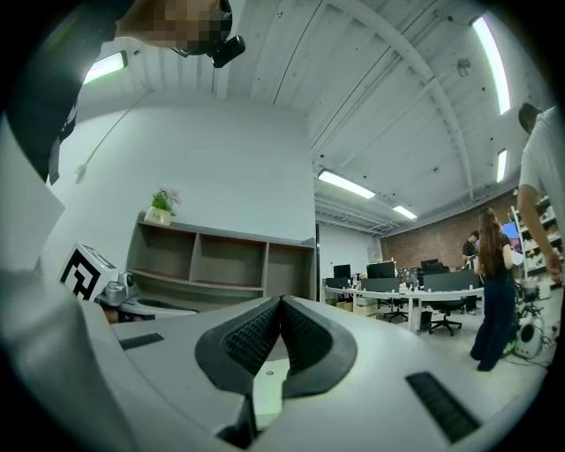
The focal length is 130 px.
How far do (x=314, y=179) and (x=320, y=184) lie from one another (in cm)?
18.5

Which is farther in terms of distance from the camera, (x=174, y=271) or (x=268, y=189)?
(x=268, y=189)

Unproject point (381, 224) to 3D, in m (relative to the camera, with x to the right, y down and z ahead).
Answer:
(3.358, -0.124, 3.932)

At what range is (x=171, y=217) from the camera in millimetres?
571

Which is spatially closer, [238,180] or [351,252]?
[238,180]

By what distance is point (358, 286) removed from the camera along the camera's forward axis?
270.4cm

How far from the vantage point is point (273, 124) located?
108.2cm

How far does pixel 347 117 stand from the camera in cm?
129.8

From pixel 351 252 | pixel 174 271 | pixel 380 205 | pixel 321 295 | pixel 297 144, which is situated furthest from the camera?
pixel 351 252

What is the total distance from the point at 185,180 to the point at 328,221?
154.04 inches

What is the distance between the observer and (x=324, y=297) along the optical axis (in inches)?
137.74

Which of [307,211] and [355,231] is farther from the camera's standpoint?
[355,231]

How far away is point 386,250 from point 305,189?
553.7 centimetres

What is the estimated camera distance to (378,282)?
209.2 cm

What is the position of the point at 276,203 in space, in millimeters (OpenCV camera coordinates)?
(-41, -157, 833)

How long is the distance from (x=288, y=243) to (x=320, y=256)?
11.669 feet

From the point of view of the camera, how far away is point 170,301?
0.472 m

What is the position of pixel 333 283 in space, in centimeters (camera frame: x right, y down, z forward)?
(137.5, 153.1, 338.2)

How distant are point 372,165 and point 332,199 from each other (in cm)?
123.4

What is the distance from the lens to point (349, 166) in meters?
2.115

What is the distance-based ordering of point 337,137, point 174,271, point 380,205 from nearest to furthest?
point 174,271 < point 337,137 < point 380,205

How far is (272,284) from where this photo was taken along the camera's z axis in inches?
26.68

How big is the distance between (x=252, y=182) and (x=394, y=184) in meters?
3.151
